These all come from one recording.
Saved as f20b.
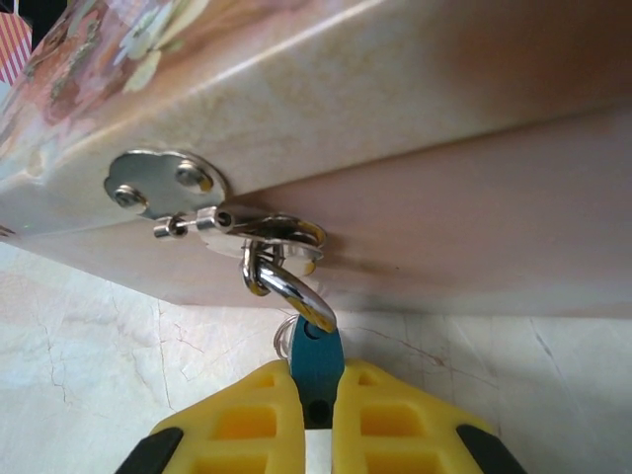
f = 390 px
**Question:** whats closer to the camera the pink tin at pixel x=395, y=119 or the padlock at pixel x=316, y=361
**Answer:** The pink tin

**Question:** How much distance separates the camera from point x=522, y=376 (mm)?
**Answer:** Roughly 84 mm

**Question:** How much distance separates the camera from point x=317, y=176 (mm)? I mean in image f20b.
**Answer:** Roughly 58 mm

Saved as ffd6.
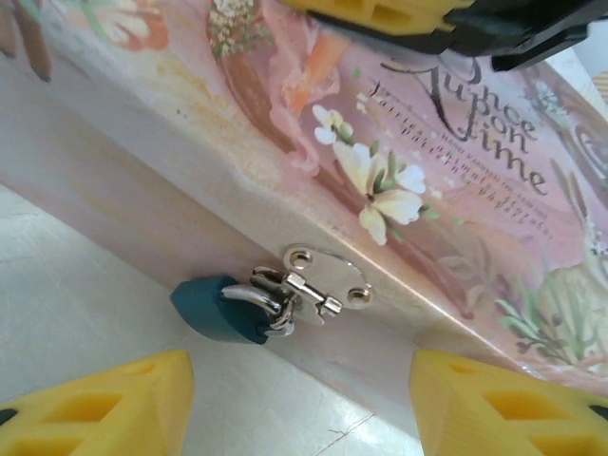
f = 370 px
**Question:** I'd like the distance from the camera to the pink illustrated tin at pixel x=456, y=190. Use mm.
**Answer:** Roughly 102 mm

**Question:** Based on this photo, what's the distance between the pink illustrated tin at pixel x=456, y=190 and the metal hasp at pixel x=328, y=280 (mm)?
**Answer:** Roughly 46 mm

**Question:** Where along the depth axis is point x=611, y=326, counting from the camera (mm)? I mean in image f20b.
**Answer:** Roughly 79 mm

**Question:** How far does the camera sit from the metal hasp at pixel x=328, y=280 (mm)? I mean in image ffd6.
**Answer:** Roughly 85 mm

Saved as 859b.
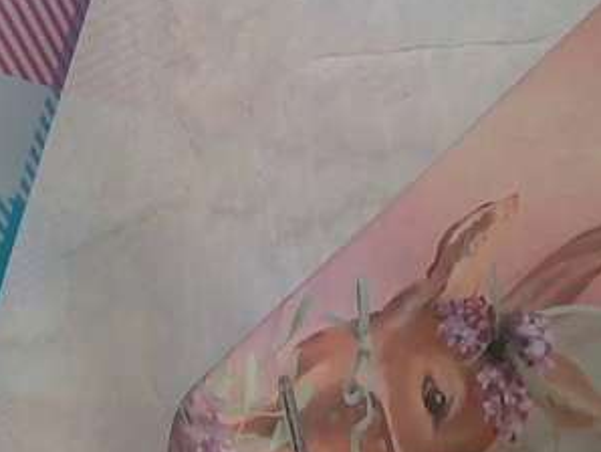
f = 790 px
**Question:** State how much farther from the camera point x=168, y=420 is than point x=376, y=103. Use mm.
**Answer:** Roughly 69 mm

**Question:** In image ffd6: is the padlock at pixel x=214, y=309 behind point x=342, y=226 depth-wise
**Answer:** Yep

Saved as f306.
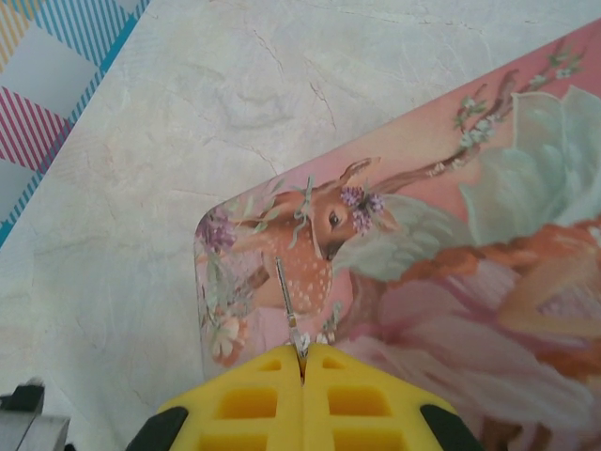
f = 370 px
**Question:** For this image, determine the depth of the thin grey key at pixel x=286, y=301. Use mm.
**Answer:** Roughly 123 mm

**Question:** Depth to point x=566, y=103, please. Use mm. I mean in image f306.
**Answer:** Roughly 102 mm

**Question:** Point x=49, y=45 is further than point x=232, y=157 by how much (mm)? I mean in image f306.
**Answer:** Roughly 178 mm

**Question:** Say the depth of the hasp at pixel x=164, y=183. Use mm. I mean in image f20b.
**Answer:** Roughly 62 mm

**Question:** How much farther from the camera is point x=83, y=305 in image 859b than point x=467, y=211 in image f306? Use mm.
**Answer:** 311 mm

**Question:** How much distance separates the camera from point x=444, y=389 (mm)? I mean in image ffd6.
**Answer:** Roughly 74 mm

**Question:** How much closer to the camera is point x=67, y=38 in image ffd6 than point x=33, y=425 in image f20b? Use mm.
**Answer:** 138 mm

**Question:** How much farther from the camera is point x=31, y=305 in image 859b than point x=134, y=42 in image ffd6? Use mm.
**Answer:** 413 mm

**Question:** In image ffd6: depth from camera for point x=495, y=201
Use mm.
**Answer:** Roughly 109 mm

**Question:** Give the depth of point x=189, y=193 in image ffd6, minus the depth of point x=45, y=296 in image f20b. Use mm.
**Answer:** -190 mm

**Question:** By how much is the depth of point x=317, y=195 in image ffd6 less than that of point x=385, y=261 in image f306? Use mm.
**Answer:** 38 mm

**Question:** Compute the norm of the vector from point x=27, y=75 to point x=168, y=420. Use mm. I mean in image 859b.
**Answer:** Roughly 327 mm

